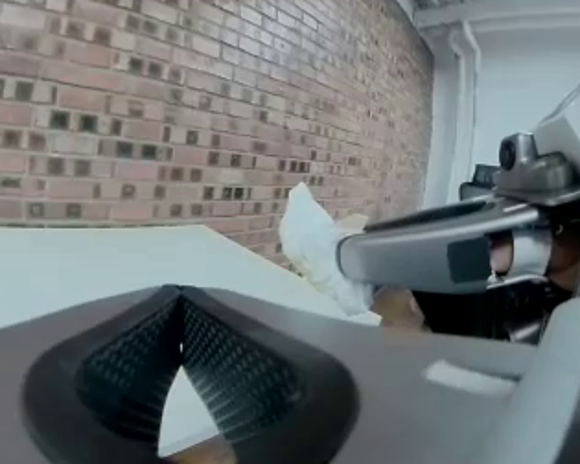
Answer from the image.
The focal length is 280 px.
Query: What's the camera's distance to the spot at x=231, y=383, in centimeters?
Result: 8.5 centimeters
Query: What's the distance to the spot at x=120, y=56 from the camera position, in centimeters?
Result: 52.0 centimeters
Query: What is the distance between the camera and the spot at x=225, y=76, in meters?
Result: 0.808 meters
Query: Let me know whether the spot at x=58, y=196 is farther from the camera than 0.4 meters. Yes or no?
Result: yes
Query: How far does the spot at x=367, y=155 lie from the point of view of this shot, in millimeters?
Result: 1786 millimeters
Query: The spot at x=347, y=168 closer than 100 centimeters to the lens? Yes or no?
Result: no
